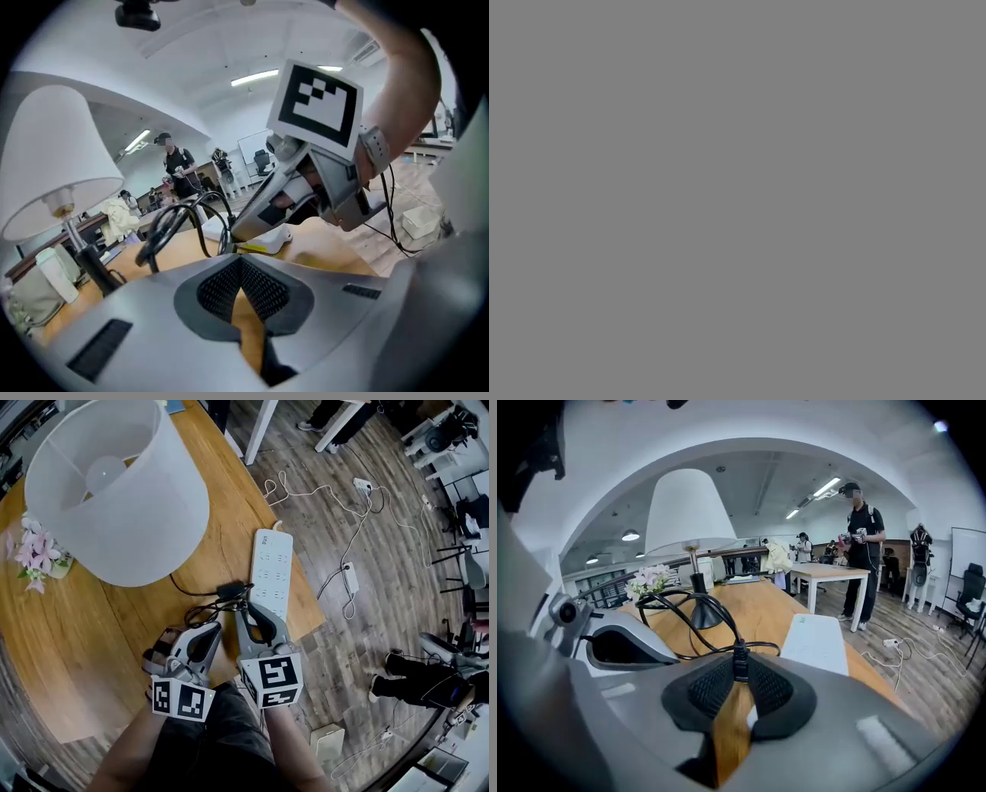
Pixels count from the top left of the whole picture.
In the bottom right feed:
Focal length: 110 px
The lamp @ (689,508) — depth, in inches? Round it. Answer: 6
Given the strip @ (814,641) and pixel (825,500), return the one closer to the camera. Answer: strip @ (814,641)
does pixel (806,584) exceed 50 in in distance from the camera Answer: yes
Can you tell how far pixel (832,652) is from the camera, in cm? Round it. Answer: 13
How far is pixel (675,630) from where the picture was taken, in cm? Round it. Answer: 27
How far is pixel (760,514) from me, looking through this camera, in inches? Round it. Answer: 174
